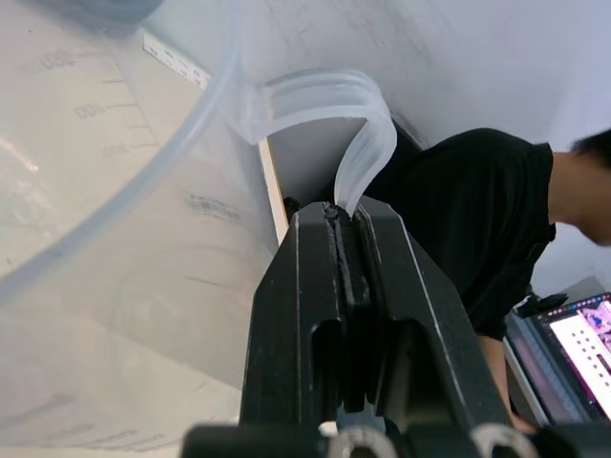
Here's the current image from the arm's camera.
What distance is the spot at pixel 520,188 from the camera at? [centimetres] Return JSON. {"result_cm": 72.7}
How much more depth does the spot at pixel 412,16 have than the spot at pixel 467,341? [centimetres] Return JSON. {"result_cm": 60.1}
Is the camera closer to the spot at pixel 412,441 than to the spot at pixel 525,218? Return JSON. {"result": true}
